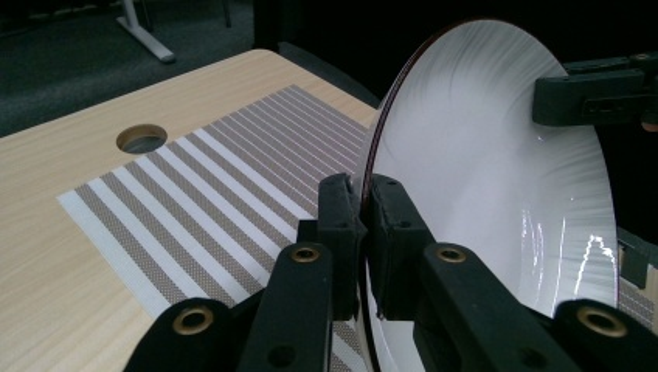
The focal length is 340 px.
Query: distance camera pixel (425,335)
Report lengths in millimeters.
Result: About 70 mm.
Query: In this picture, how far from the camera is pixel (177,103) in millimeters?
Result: About 404 mm.
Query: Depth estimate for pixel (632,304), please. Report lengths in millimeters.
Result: About 298 mm.
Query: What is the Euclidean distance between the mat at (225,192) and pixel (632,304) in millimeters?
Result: About 383 mm.
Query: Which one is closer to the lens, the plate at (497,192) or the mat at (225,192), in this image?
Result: The plate.
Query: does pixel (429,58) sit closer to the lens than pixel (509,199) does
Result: Yep.
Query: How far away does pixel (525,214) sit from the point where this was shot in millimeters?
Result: About 177 mm.
